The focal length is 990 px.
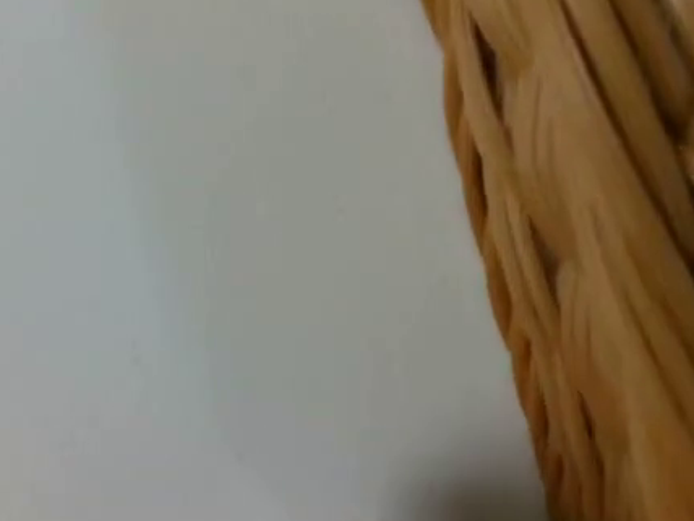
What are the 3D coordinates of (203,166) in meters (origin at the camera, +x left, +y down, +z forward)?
(0.020, -0.013, 0.142)

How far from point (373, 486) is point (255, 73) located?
64 mm

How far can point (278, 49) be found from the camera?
0.147 m

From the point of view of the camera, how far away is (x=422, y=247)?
0.511 feet

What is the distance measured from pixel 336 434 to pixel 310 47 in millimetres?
58

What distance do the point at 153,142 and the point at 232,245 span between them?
1.8 centimetres

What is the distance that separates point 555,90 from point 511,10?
0.038 feet

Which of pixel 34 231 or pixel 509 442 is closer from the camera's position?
pixel 34 231

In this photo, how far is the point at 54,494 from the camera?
13.3 centimetres

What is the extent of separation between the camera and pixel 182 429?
0.140m

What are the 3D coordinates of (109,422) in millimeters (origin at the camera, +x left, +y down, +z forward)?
(33, 22, 136)

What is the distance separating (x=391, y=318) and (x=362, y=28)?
0.044m

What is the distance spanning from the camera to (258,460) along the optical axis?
14.5 centimetres

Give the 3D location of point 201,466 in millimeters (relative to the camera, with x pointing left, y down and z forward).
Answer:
(21, 30, 141)

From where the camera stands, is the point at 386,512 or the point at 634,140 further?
the point at 386,512

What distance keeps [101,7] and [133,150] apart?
0.064 feet

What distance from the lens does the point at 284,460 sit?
146 mm

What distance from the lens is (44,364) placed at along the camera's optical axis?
132mm

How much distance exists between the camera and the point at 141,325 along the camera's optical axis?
0.138 metres

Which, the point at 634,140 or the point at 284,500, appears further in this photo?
the point at 284,500

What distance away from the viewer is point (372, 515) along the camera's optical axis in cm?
15.1
